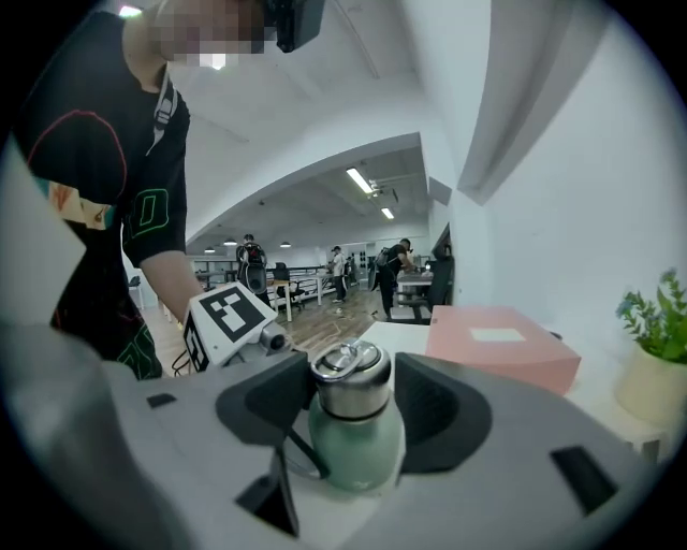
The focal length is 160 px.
Q: i need the depth for pixel (394, 169)
A: 298.8 centimetres
Q: i need the depth for pixel (467, 302)
A: 95.6 centimetres
Q: i need the depth for pixel (350, 396)
A: 8.5 centimetres
Q: i need the depth for pixel (246, 305)
A: 15.6 centimetres
Q: i need the depth for pixel (365, 375)
A: 8.3 centimetres
